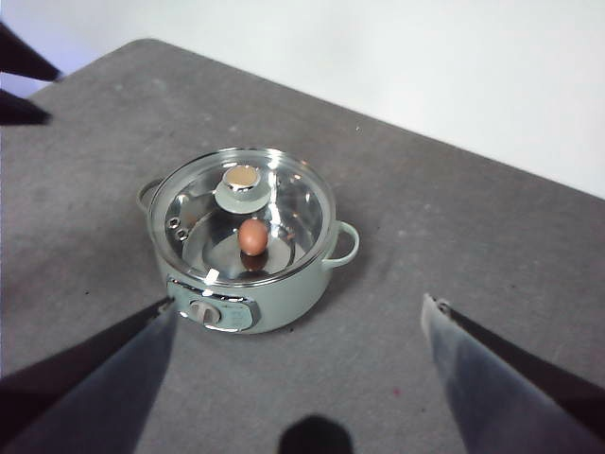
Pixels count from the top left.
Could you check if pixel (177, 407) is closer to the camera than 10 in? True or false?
False
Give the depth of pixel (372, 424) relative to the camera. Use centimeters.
51.7 cm from the camera.
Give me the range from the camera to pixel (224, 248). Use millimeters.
It's about 638 mm away.
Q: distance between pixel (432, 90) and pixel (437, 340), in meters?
Roughly 0.778 m in a straight line.
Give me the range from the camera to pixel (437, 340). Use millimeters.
124 mm from the camera.
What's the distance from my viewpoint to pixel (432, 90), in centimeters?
Approximately 81.8 cm.
